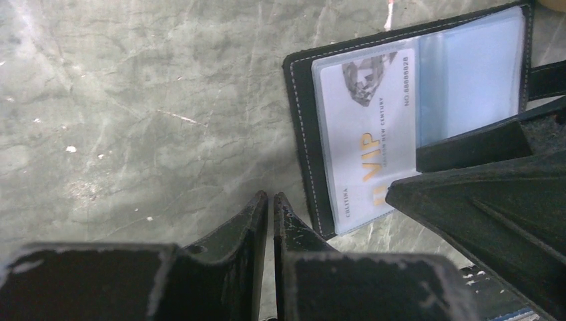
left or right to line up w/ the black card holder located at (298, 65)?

right

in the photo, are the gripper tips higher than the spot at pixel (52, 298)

yes

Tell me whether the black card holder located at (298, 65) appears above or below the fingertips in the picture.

above

